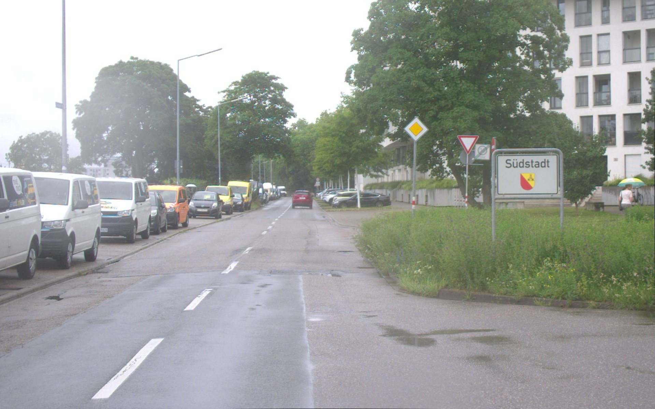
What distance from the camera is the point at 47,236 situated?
70.3ft

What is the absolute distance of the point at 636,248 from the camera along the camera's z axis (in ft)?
52.5

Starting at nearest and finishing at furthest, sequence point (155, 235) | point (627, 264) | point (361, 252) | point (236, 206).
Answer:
point (627, 264)
point (361, 252)
point (155, 235)
point (236, 206)

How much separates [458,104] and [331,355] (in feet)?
146

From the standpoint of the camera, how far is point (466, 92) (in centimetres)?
5453

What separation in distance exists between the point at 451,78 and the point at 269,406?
47.8 m

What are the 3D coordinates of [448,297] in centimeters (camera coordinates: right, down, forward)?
(175, 137, 1660)

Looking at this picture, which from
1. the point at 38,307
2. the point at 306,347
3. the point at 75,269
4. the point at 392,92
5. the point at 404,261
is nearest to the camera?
the point at 306,347

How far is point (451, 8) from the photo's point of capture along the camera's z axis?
5624 cm

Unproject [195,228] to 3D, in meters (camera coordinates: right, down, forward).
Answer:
(-5.11, 1.10, 46.20)

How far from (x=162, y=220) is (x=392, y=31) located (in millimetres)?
19761

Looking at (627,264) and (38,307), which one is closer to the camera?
(627,264)

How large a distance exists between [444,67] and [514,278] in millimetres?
39857

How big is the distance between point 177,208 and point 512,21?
18549 millimetres

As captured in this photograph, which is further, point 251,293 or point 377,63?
point 377,63

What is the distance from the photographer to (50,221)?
2149cm

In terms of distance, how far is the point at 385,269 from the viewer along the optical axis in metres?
22.7

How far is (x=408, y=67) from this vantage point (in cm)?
6002

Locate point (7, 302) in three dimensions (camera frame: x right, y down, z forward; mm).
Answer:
(-4653, 1486, 17098)

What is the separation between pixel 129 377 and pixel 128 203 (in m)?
25.9

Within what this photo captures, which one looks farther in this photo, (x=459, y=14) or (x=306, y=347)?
(x=459, y=14)

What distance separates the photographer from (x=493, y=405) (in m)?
8.19

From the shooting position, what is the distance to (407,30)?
2157 inches
